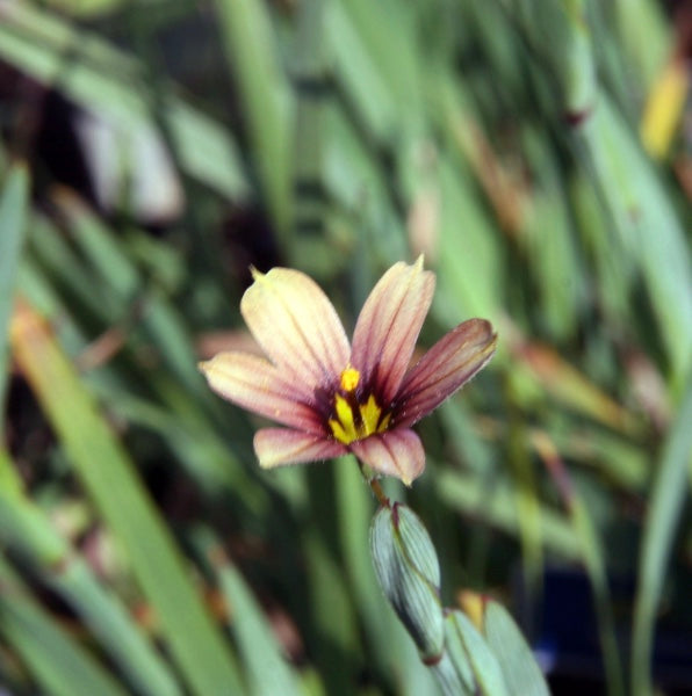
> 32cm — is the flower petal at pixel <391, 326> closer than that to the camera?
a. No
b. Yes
b. Yes
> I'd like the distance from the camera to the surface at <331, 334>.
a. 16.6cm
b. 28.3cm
a. 16.6cm
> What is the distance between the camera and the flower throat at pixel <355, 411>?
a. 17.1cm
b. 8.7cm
a. 17.1cm
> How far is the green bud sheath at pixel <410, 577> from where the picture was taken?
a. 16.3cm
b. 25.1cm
a. 16.3cm
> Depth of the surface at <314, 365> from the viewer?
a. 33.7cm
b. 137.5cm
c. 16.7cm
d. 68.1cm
c. 16.7cm
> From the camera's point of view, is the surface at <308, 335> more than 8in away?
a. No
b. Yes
a. No
